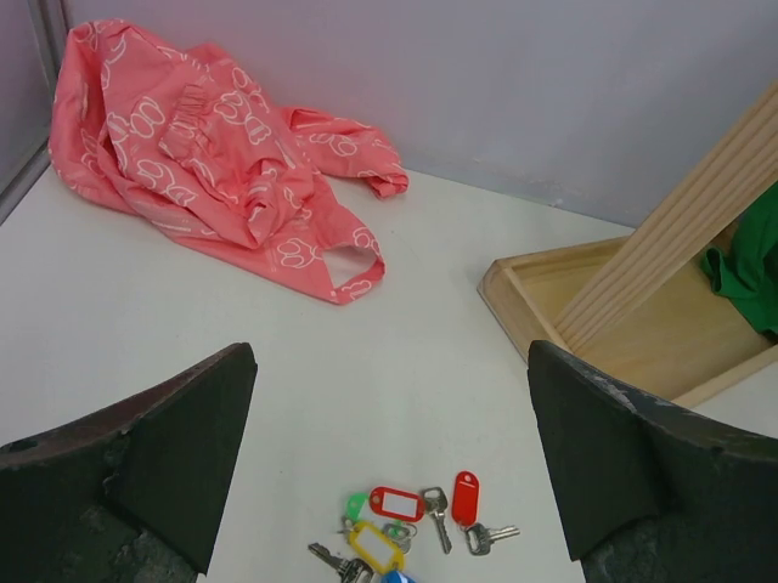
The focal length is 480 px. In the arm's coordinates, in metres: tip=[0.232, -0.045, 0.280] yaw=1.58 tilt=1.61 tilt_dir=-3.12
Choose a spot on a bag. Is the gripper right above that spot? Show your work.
Bag: pixel (208, 159)
Going straight down, the gripper lands at: (282, 557)
Gap right in the picture ≈ -0.141 m
Gap up in the picture ≈ 0.351 m
Picture right, in the arm's axes = (cos(yaw), sin(yaw)) = (cos(1.58), sin(1.58)) = (-0.009, 1.000)
Picture up, in the arm's axes = (-sin(yaw), cos(yaw)) = (-1.000, -0.009)
Move = gap right * picture right + gap up * picture up = -0.141 * (-0.009, 1.000) + 0.351 * (-1.000, -0.009) = (-0.350, -0.144) m
Target = tip + move = (0.232, -0.045) + (-0.350, -0.144) = (-0.118, -0.189) m
Distance to move = sqrt((-0.350)^2 + (-0.144)^2) = 0.378 m
Lined up (within 0.02 m)? 0.378 >= 0.02, so no
